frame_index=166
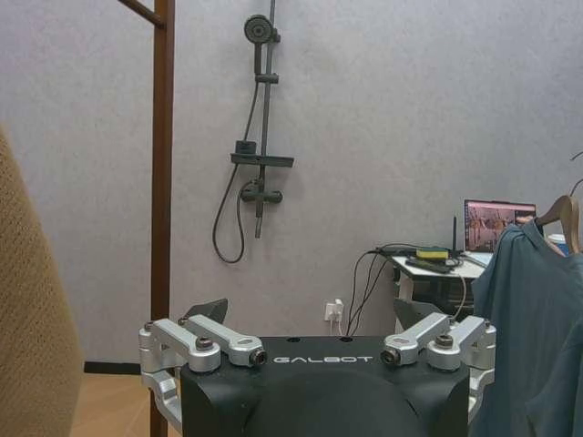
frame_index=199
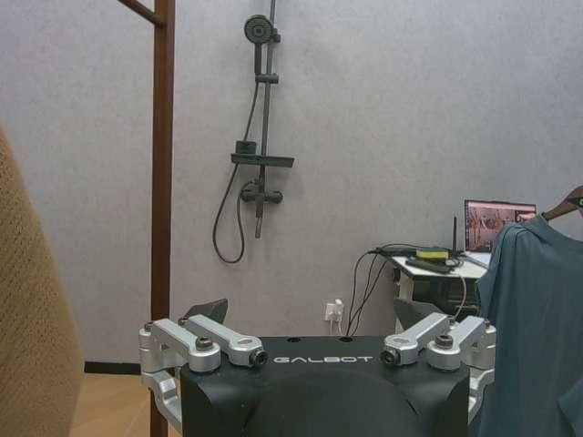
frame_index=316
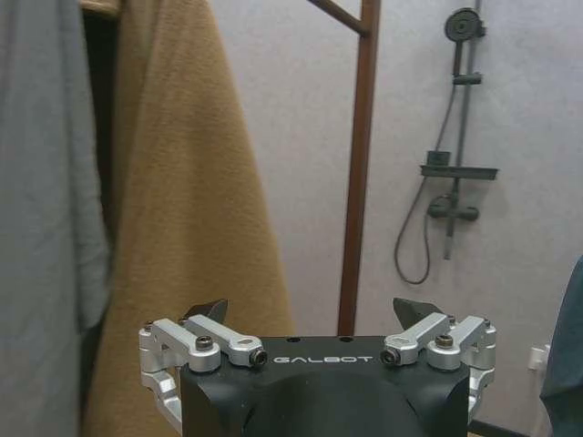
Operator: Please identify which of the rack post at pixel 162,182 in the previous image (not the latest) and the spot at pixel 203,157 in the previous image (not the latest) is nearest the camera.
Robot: the rack post at pixel 162,182 in the previous image (not the latest)
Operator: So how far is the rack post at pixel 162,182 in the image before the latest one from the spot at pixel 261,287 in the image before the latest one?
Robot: 3 feet
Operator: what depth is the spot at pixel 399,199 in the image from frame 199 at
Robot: 6 feet
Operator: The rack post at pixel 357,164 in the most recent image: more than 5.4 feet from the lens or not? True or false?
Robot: false
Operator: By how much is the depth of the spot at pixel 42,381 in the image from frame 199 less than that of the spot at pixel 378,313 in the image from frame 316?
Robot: 5 feet
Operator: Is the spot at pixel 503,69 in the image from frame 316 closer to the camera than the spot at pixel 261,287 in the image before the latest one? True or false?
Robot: true
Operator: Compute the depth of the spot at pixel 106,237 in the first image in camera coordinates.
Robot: 6 feet
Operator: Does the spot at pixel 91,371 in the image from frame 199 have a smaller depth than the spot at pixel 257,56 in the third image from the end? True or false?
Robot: false
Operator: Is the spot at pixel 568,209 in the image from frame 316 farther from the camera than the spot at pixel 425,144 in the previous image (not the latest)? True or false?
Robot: false
